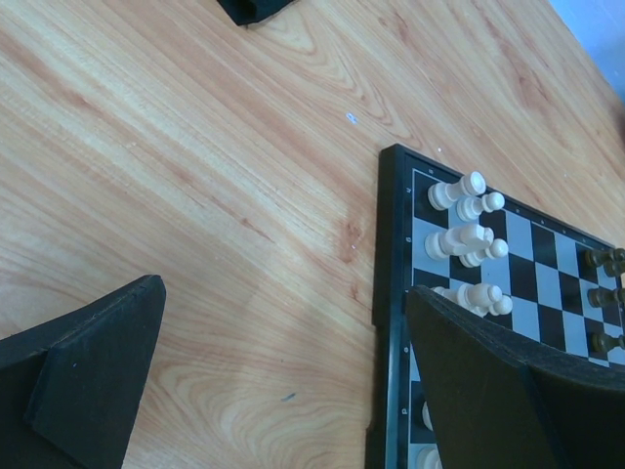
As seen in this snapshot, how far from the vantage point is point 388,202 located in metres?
0.26

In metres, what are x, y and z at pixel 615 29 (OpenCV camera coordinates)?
(0.351, -0.238, 0.510)

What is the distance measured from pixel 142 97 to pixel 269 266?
4.03 inches

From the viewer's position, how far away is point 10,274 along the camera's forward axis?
15.1 centimetres

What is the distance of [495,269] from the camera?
29.4 cm

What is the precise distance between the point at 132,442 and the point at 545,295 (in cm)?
29.5

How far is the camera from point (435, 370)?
12.0 centimetres

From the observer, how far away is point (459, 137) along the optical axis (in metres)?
0.34

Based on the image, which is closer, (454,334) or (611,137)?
(454,334)

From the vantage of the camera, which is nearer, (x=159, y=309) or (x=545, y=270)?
(x=159, y=309)

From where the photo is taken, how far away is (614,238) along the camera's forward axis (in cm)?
45.1

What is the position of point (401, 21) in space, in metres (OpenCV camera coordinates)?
(0.068, -0.163, 0.327)

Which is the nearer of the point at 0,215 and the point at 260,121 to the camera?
the point at 0,215

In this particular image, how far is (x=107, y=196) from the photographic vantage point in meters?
0.18

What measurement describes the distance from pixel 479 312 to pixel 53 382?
221 mm

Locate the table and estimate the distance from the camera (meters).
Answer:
(108, 147), 0.182 meters

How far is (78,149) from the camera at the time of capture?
6.86 inches

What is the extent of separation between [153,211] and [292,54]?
5.30 inches
